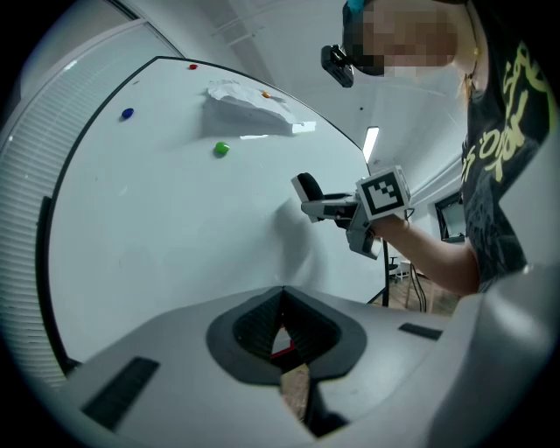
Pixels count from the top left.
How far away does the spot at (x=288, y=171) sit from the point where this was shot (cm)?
Depth: 32.1 centimeters.
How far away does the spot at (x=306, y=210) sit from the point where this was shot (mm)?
271 millimeters.
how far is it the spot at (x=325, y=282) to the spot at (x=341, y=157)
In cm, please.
Estimated: 50.0 centimeters.
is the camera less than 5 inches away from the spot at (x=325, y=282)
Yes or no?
no
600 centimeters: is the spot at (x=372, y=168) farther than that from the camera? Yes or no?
no
